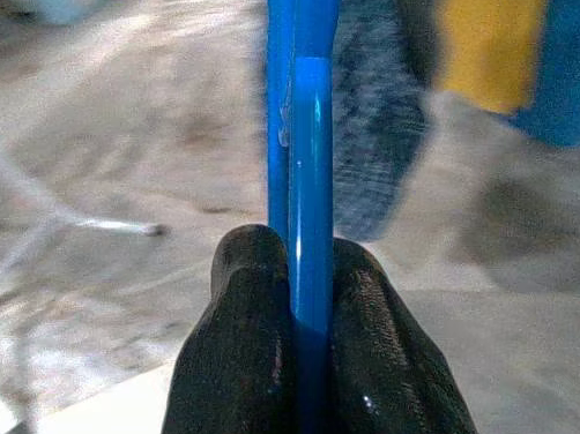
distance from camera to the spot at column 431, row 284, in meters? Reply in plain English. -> The spot at column 431, row 284 appears at a camera distance of 0.87 m.
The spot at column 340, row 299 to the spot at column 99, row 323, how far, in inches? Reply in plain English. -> The segment joining the spot at column 340, row 299 and the spot at column 99, row 323 has a length of 38 in.
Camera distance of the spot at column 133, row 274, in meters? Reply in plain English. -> The camera is separated from the spot at column 133, row 274 by 0.99 m.
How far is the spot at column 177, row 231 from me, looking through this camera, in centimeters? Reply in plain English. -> The range from the camera to the spot at column 177, row 231 is 105 cm.
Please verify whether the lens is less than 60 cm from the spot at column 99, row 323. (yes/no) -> No.
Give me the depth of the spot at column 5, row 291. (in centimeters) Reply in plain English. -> Measured from the camera, the spot at column 5, row 291 is 103 cm away.
